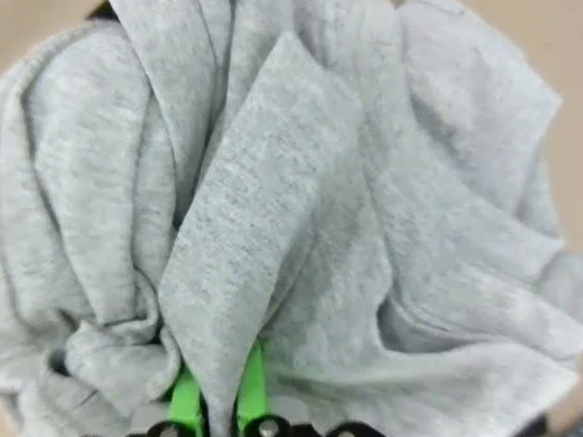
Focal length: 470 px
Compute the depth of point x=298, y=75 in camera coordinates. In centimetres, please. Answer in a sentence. The z-distance from the camera to point x=298, y=75 is 11.7 centimetres.
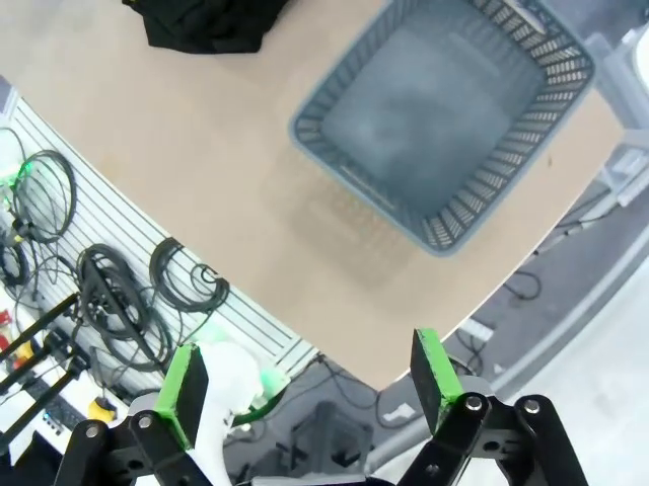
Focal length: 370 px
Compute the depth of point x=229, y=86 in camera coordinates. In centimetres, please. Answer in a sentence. The z-distance from the camera to point x=229, y=86 is 47.3 centimetres.
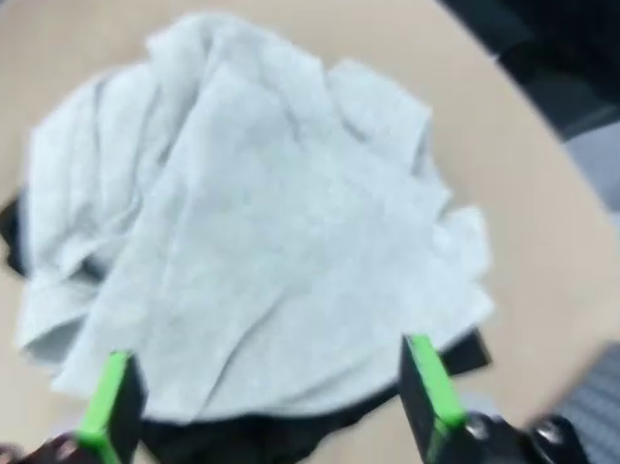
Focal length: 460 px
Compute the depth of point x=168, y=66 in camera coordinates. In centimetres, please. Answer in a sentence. The z-distance from the camera to point x=168, y=66 is 19.6 centimetres.
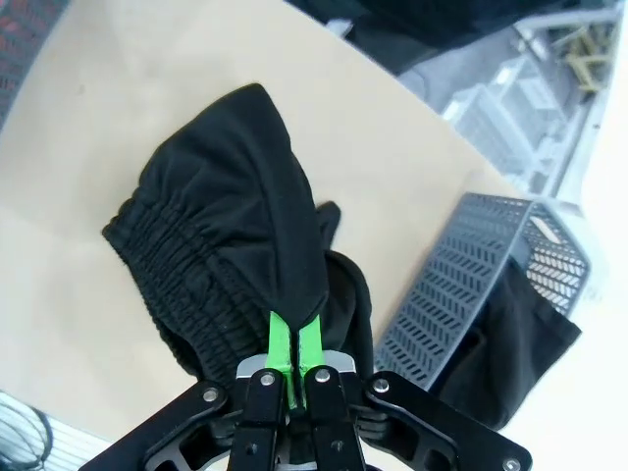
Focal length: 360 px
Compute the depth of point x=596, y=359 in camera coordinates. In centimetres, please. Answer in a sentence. The z-distance from the camera to point x=596, y=359 is 114.9 centimetres.
